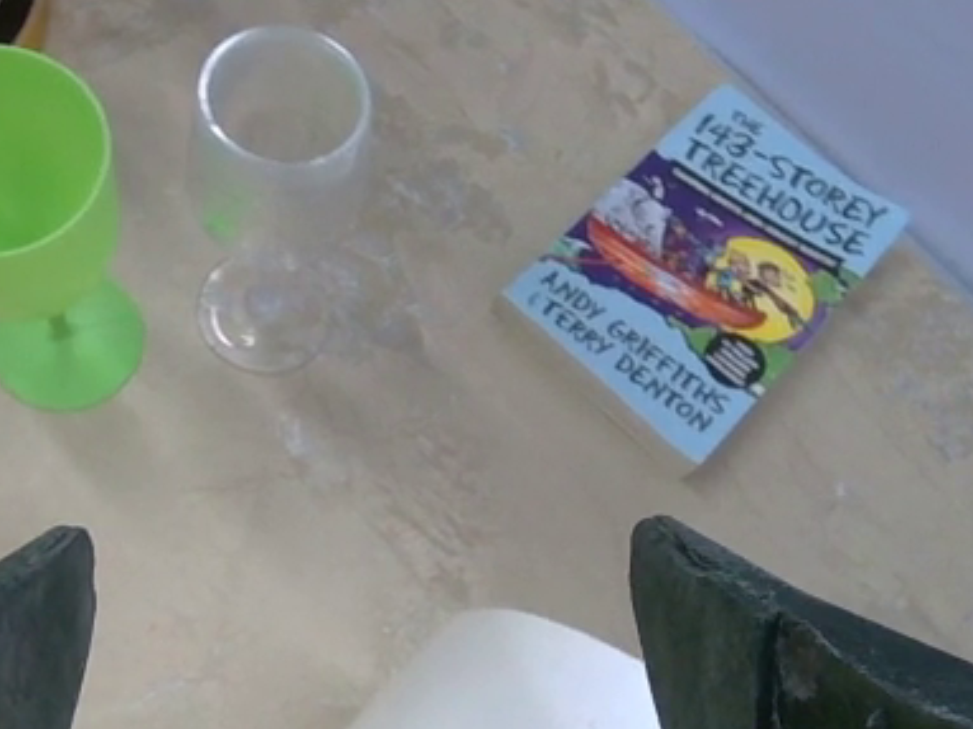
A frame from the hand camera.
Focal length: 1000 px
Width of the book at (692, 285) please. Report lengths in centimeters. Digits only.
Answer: 12.8
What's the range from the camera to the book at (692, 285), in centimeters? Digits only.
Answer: 51.9
